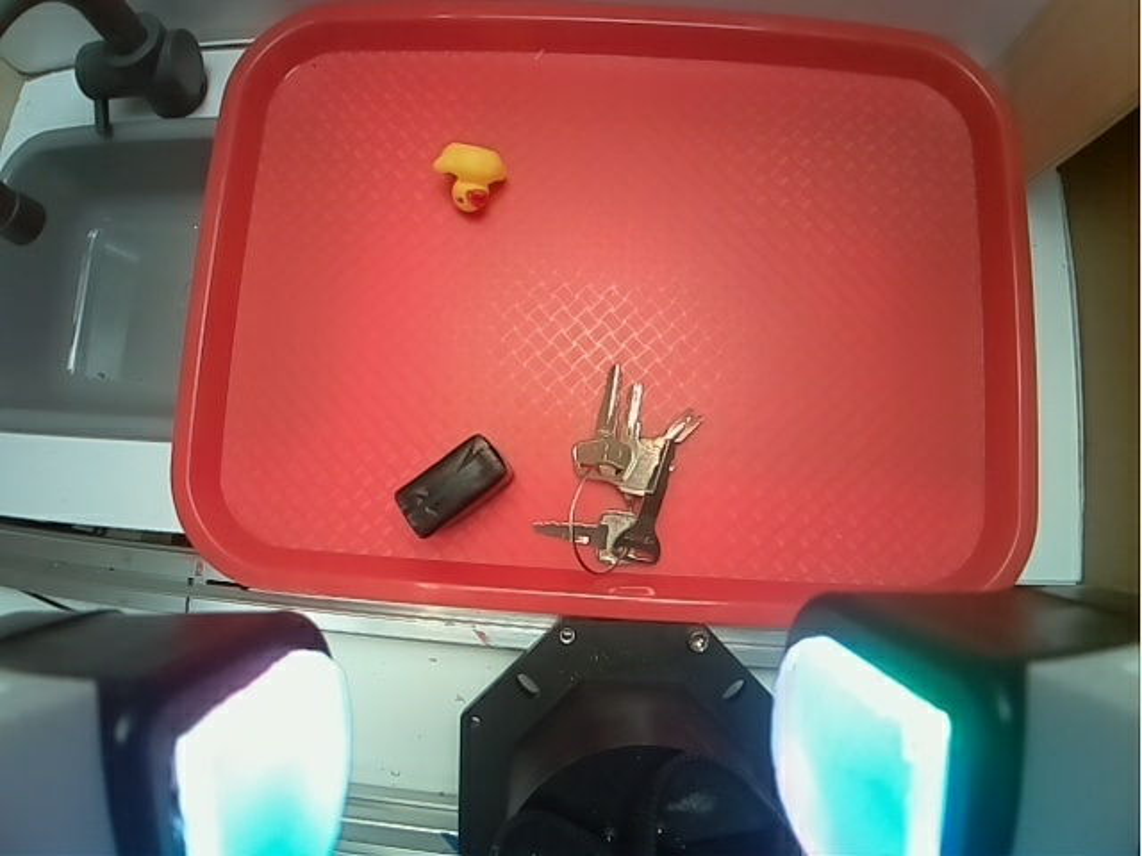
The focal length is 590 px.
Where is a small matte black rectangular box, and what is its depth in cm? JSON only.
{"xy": [450, 482], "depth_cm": 24.1}
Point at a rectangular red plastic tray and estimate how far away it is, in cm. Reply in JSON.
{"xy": [1001, 268], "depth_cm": 27.7}
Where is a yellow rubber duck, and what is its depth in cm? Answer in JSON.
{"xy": [468, 177], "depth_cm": 27.7}
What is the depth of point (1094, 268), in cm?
27.2
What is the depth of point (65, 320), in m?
0.30
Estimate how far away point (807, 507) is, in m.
0.28
